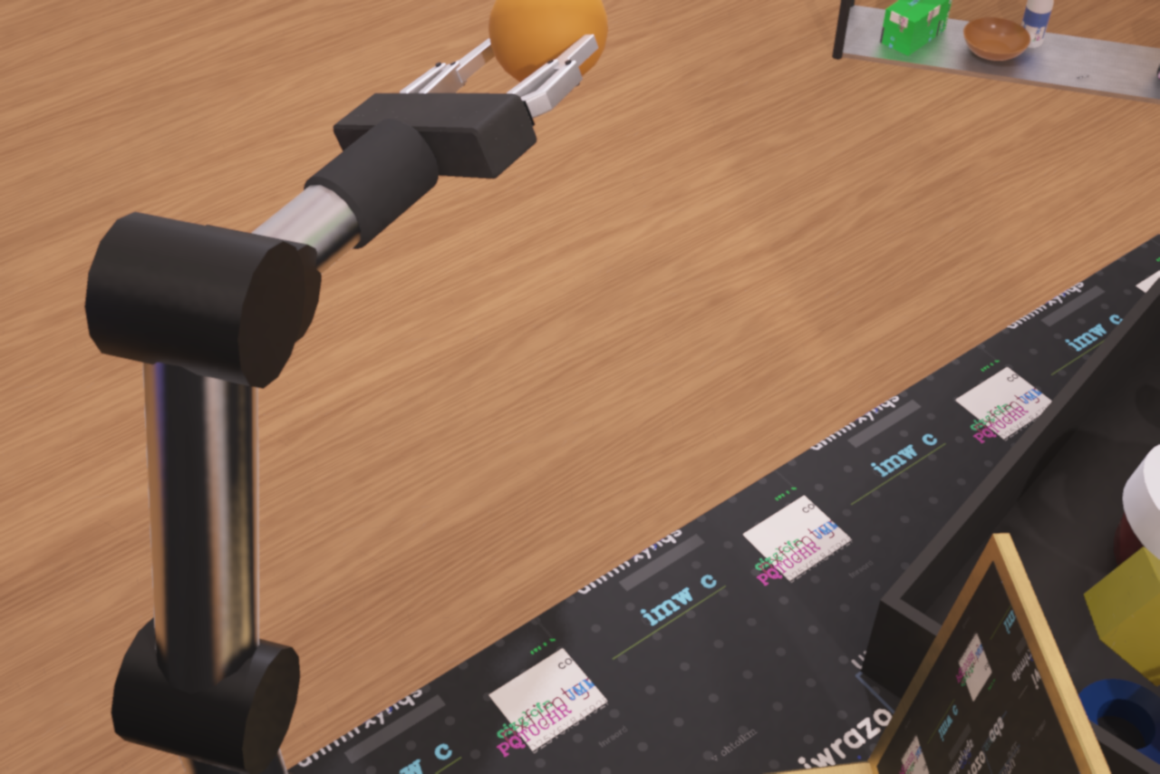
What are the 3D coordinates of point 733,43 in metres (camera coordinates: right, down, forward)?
(0.306, -0.686, 2.801)

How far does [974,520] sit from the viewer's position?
33.05 inches

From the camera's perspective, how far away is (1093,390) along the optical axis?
0.936 m

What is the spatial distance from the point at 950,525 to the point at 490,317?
4.940 ft

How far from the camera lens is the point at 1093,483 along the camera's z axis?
0.931m

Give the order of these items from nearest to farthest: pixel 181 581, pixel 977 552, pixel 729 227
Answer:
pixel 181 581 < pixel 977 552 < pixel 729 227

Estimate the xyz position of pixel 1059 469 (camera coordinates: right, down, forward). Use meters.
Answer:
(0.321, 0.055, 0.940)

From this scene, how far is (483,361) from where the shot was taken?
7.219 feet

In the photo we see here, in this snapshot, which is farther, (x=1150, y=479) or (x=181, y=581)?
(x=1150, y=479)

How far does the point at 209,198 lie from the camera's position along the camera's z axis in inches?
97.26

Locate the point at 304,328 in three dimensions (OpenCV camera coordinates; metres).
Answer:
(-0.160, -0.034, 0.813)

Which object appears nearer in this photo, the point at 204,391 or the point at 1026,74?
the point at 204,391

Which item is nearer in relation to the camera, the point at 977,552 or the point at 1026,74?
the point at 977,552

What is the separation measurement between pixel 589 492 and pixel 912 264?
28.79 inches

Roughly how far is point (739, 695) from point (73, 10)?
252.9 cm

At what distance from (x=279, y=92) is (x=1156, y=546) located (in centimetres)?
219.0

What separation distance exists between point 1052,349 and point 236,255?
2.260ft

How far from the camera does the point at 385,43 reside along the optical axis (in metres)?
2.799

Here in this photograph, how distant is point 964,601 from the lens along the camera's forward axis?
66.7 centimetres

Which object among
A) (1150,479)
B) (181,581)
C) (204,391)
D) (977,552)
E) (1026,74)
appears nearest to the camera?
(204,391)

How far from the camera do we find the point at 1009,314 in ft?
7.458

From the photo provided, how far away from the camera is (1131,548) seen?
2.840 feet

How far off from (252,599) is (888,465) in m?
0.493
